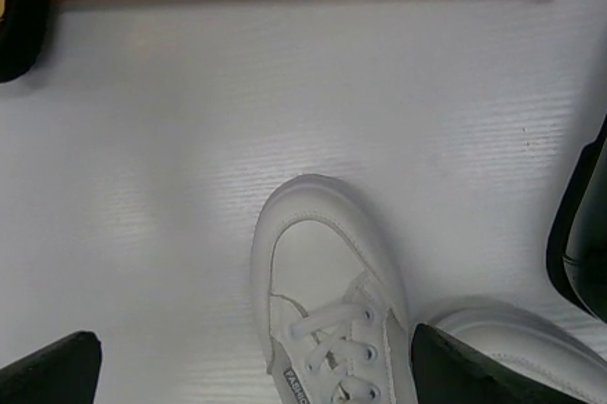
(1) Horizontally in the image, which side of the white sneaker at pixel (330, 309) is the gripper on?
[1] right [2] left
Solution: [2]
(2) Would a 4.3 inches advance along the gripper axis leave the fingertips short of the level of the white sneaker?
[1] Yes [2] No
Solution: [2]
